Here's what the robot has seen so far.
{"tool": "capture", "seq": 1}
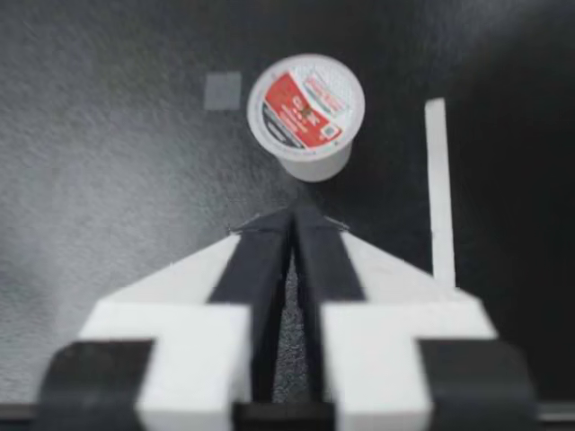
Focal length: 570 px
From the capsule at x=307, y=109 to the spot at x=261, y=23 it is 88 millimeters.
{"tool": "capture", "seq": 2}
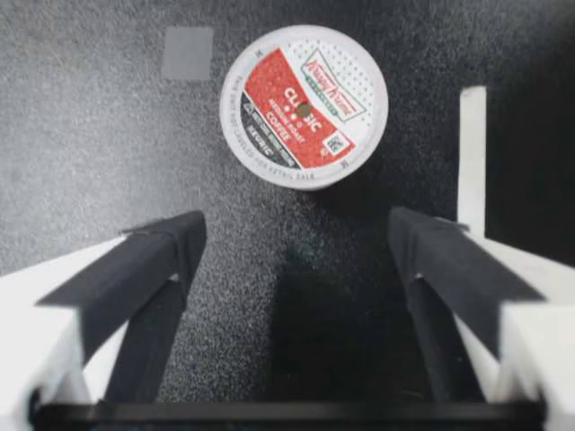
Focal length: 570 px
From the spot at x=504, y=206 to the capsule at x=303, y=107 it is 83 millimeters.
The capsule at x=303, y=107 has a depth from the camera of 173 millimeters.
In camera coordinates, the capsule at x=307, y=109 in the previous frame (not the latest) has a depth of 247 millimeters.
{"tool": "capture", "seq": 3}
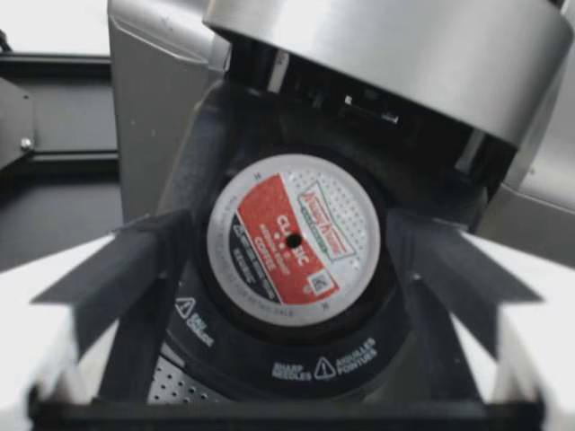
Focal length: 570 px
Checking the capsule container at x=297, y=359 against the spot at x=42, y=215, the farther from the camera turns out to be the spot at x=42, y=215.
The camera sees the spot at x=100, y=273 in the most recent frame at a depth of 81 millimeters.
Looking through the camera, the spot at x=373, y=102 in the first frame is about 285 millimeters away.
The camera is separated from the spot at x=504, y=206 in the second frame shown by 202 millimeters.
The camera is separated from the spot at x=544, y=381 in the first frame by 236 millimeters.
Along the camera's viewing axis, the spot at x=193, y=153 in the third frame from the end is 291 millimeters out.
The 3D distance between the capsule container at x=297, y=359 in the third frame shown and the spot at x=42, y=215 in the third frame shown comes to 401 millimeters.
